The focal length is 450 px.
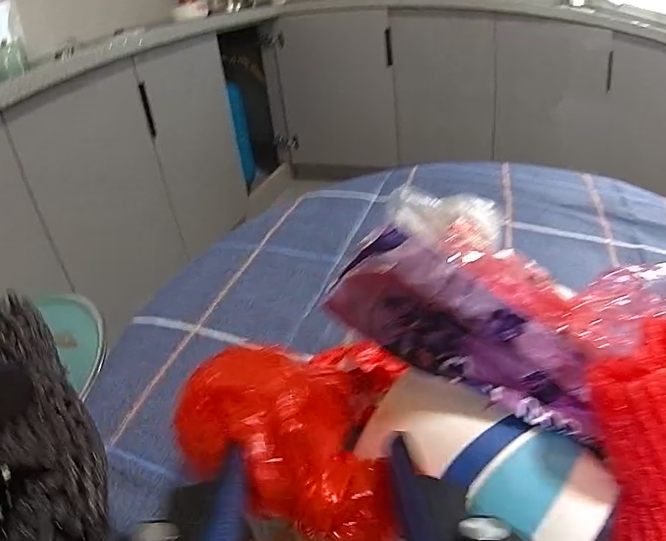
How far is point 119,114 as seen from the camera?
0.931 metres

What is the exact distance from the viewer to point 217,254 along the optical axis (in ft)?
1.098

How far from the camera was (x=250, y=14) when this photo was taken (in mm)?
1389

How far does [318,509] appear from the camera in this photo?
10.2 centimetres

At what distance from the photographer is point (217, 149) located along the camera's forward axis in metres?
1.357

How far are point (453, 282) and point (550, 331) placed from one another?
0.042m

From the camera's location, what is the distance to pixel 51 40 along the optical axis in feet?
3.947

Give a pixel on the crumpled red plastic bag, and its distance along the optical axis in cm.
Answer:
[288,434], 11.1 cm

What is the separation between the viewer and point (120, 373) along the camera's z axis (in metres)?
0.236

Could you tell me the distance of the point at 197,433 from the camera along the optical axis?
11.5 cm

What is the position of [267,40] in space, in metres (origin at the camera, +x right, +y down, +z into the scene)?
(-0.247, -0.934, 1.638)

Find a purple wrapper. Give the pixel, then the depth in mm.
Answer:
[456,323], 126 mm

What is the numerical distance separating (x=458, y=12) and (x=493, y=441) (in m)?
1.636

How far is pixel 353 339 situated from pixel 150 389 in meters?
0.118

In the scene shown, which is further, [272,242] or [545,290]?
[272,242]

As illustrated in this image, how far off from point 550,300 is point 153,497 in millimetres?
184

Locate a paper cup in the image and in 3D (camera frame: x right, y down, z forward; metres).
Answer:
(523, 476), at (0.061, 0.063, 0.123)

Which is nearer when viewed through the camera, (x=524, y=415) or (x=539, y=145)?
(x=524, y=415)

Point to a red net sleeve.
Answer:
(645, 426)

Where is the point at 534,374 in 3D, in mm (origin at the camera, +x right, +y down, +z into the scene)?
(66, 32, 133)

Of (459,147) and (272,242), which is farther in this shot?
(459,147)
